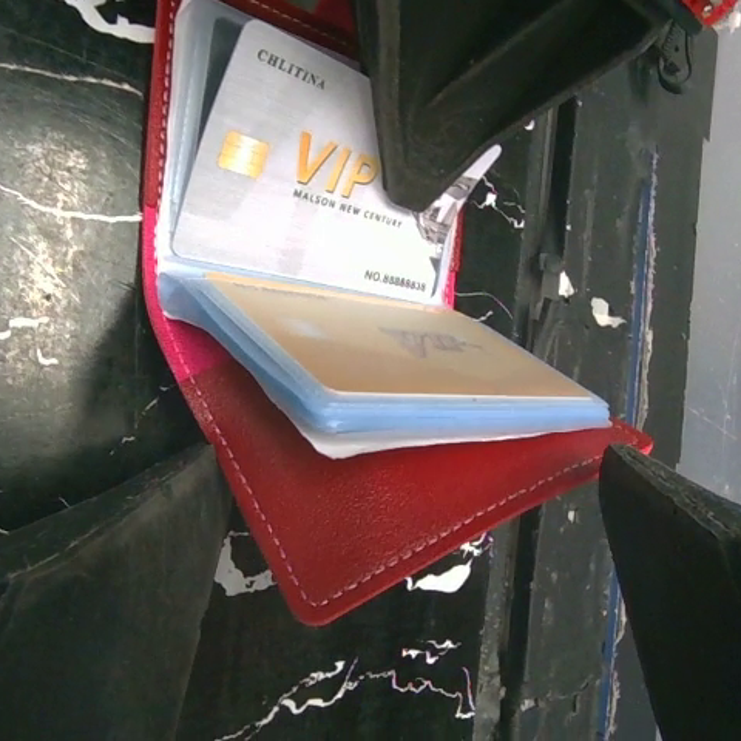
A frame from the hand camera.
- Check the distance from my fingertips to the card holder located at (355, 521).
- 30 mm
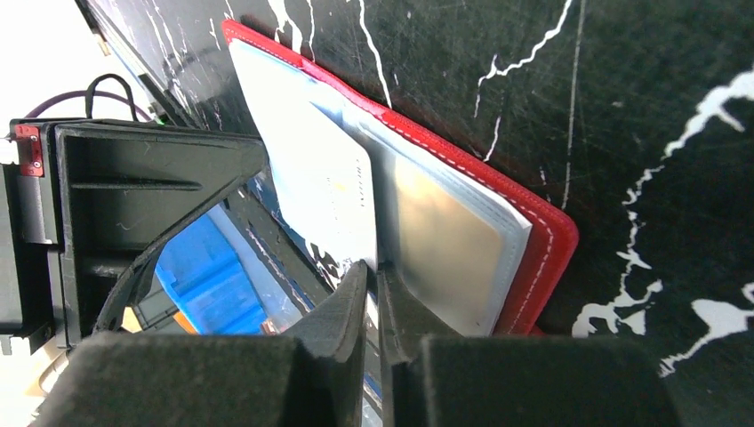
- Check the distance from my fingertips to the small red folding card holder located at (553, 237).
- 80 mm
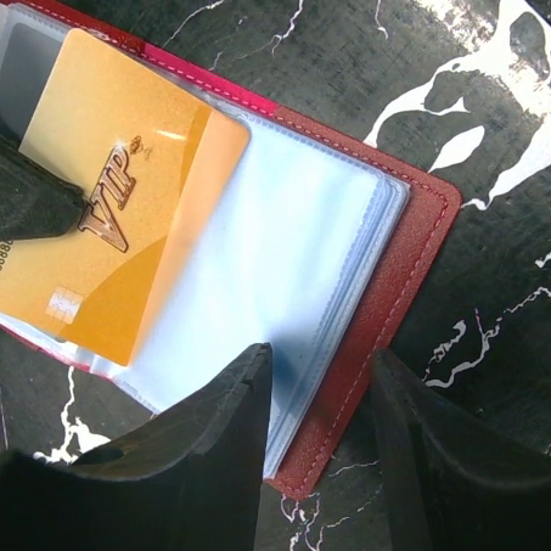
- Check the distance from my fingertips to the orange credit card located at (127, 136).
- 82 mm
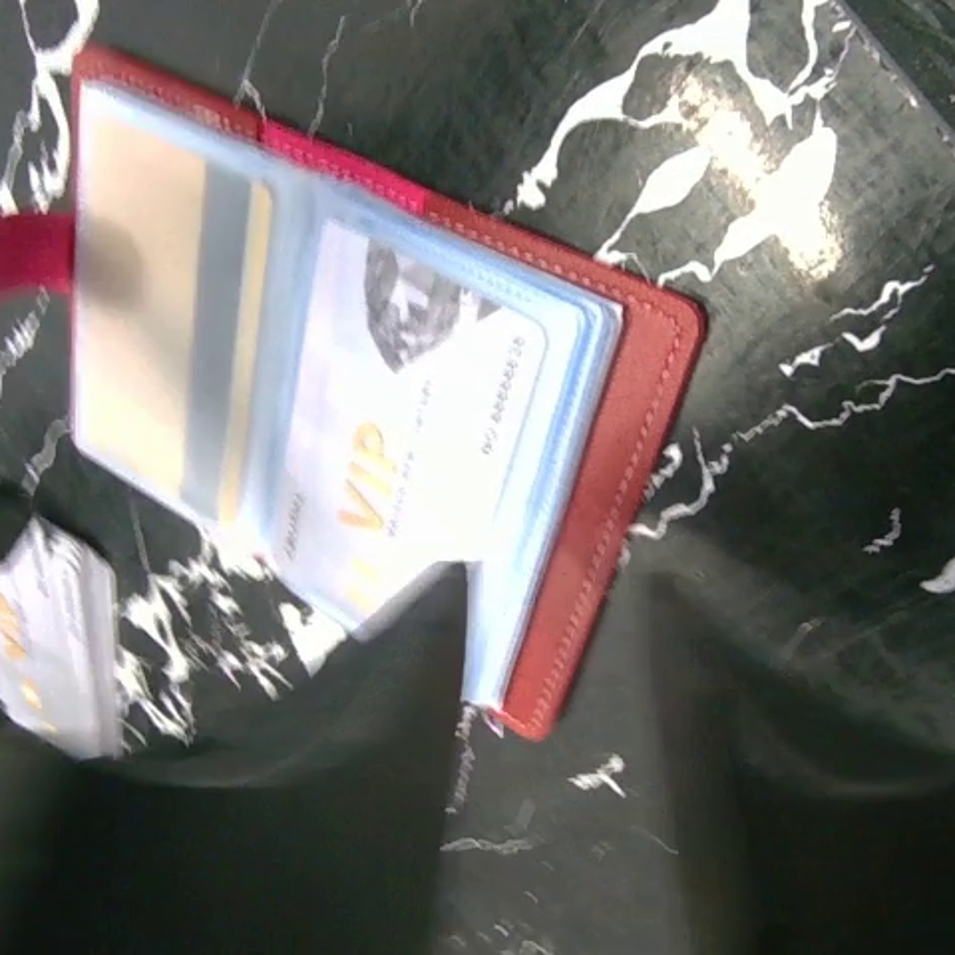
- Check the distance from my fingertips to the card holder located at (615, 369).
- 41 mm
